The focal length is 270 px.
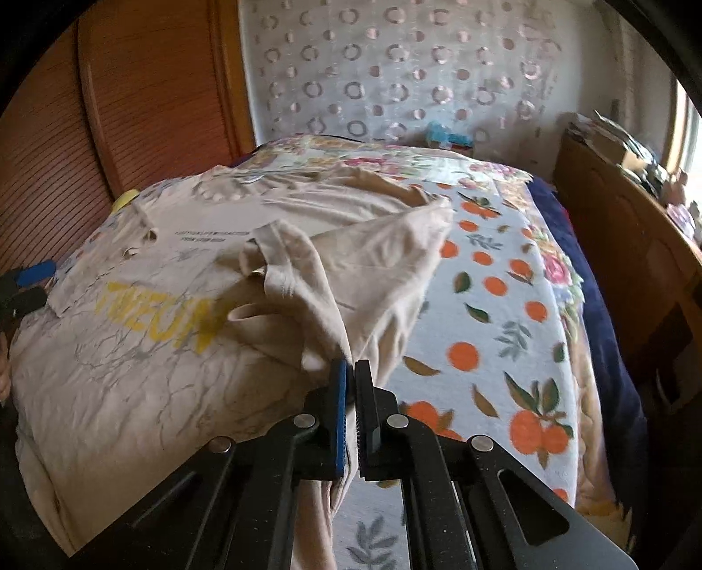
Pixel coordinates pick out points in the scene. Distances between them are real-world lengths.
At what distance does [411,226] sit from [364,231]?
4.0 centimetres

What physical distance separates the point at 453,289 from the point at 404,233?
0.06m

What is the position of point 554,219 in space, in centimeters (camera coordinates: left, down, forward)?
(-66.6, -22.5, 69.4)

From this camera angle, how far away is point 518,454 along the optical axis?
0.11 meters

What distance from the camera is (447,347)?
0.548ft

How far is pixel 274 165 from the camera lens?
98.3 cm

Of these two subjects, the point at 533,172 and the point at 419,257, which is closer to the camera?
the point at 419,257

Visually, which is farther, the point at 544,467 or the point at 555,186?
the point at 555,186

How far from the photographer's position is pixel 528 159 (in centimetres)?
150.5

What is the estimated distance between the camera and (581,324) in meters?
0.38

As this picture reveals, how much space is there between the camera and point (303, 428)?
2.78 inches

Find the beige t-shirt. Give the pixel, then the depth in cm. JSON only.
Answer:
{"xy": [174, 316], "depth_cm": 18.5}

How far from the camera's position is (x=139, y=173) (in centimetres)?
68.1

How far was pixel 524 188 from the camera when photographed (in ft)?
2.83

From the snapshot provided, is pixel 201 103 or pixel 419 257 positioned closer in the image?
pixel 419 257

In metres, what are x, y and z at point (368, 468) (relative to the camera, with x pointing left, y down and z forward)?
(-0.005, 0.050, 0.062)

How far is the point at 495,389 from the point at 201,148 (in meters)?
1.27

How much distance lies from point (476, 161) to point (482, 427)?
3.894ft
